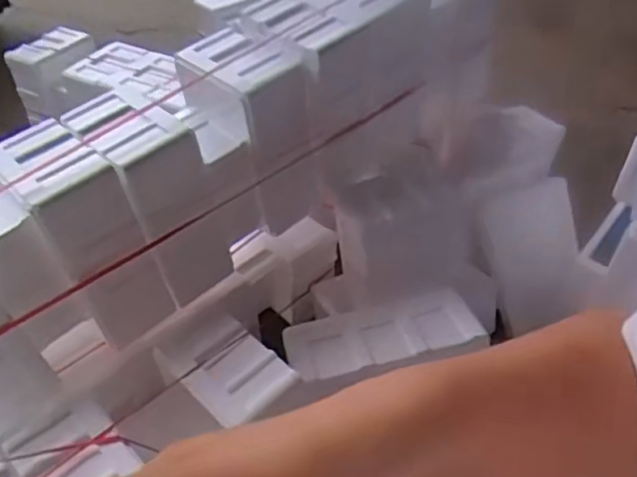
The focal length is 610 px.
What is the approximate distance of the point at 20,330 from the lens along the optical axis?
1053mm

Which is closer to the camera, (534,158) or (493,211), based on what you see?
(493,211)

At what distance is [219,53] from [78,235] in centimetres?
45.5

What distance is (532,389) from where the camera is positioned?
27.2cm

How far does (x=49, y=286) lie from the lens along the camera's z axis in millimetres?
1071

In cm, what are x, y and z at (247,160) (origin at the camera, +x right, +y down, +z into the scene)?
(-14.2, -15.7, 122.0)

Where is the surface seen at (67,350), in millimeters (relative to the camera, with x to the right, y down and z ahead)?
(-476, 212, 1153)

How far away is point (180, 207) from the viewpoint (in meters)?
1.169

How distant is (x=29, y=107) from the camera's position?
6.577 feet

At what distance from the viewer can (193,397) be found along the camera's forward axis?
1.026 meters

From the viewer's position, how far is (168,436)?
0.984 metres

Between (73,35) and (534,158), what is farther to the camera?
(73,35)

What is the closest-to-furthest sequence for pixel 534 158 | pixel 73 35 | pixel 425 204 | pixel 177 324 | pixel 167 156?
1. pixel 167 156
2. pixel 177 324
3. pixel 425 204
4. pixel 534 158
5. pixel 73 35

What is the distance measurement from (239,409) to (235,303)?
0.449m

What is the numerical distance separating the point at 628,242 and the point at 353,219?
56.4 centimetres

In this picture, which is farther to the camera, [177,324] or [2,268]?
[177,324]

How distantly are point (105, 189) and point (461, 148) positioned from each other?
90.8 cm

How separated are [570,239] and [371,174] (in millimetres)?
520

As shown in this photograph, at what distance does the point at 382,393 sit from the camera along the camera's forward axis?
24.0 cm

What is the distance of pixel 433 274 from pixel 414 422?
1263mm

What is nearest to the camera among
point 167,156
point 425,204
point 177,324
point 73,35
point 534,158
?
point 167,156

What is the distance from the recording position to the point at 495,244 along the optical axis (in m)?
1.454

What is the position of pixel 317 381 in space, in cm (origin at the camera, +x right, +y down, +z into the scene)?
(-0.2, 27.0, 114.3)
